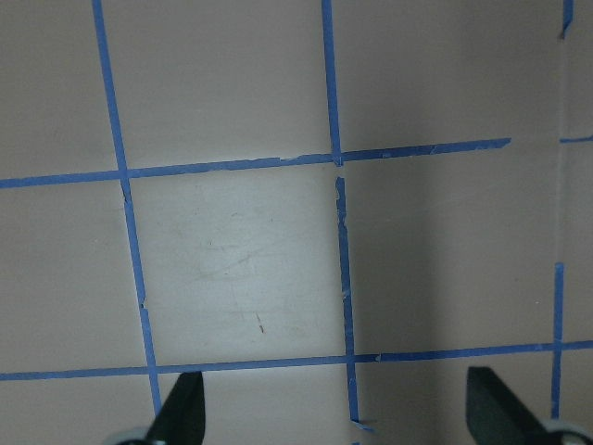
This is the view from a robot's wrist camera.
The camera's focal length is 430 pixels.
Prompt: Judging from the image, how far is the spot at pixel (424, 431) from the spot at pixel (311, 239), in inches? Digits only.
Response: 10.9

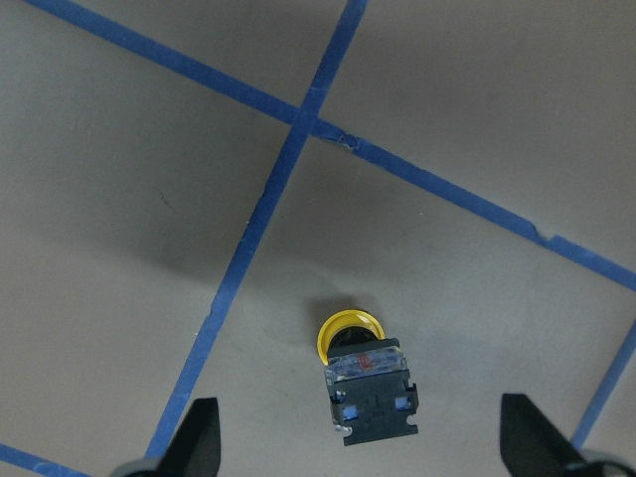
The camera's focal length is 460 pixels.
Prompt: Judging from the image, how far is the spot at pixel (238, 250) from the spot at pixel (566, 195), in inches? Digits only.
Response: 7.5

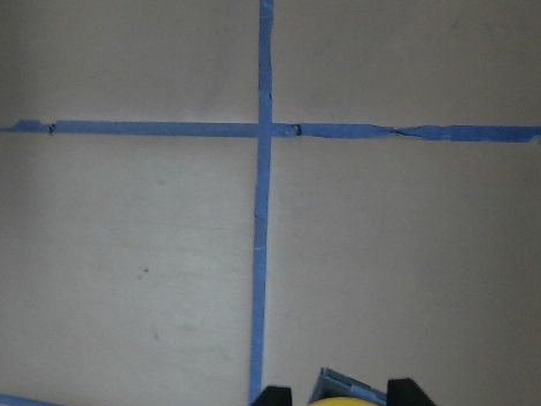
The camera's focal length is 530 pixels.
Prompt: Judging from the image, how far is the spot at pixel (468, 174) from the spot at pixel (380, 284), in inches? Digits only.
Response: 3.7

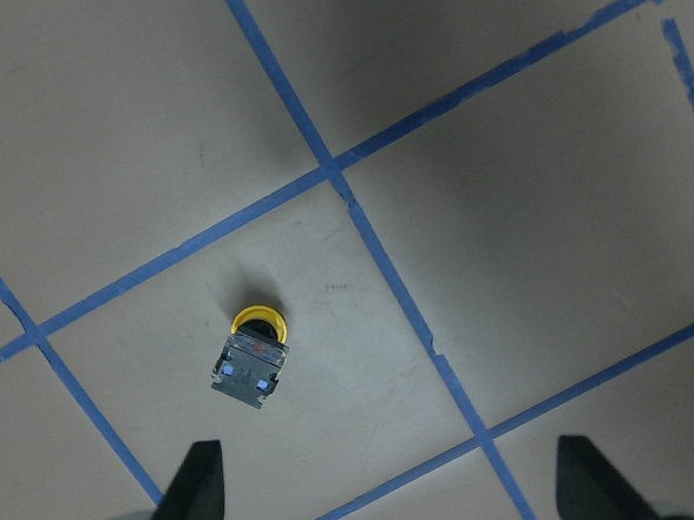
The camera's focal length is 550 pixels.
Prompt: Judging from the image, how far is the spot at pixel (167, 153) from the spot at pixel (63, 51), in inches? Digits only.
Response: 3.5

